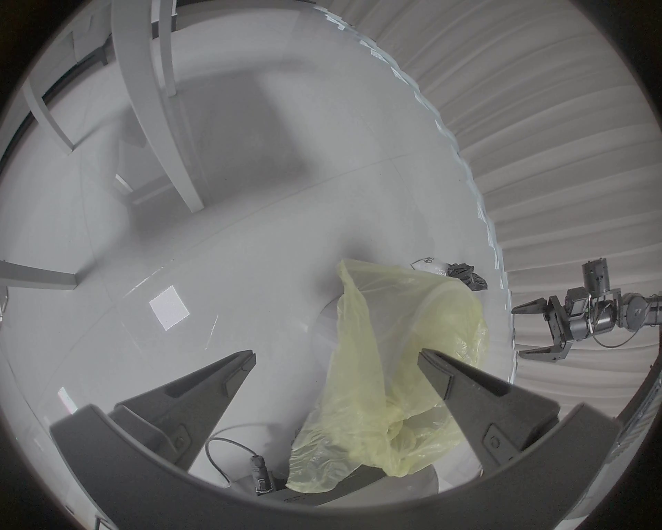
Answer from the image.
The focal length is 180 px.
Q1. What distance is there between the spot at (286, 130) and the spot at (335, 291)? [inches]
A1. around 16.0 in

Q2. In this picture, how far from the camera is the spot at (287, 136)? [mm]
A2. around 370 mm

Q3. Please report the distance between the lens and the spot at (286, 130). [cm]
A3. around 37.0 cm

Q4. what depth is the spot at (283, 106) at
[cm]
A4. around 37.2 cm

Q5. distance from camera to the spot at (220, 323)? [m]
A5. around 0.282 m

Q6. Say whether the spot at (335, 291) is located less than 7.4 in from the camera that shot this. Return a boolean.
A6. false

